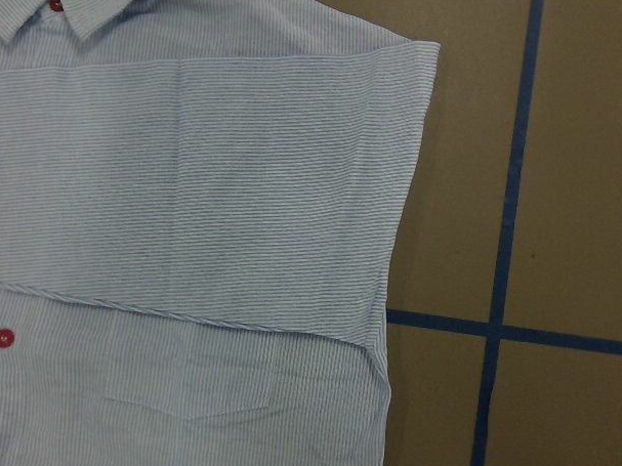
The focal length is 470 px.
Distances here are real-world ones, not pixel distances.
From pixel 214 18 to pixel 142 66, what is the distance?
2.45 inches

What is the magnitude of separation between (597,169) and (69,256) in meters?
0.381

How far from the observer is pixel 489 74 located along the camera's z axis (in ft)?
1.146

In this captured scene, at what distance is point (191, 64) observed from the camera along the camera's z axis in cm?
34.1

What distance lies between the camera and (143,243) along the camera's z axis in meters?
0.325

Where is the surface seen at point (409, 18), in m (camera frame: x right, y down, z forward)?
(0.073, -0.159, 0.351)

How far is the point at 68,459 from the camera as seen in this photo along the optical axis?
316 millimetres

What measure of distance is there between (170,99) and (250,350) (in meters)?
0.186

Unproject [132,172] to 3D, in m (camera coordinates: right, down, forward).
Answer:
(-0.125, -0.042, 0.331)

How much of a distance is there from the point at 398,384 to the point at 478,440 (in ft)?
0.223

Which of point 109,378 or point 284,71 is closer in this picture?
point 109,378

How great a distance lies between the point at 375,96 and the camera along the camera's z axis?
34.2 centimetres

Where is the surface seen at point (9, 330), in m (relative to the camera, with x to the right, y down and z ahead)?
(-0.204, 0.066, 0.319)

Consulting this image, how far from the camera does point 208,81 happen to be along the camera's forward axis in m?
0.340

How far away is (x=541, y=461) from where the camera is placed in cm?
33.1

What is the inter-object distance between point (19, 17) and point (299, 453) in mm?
363

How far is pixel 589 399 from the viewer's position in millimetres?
335

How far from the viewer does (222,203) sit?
0.332m

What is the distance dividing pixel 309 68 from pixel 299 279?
6.00 inches
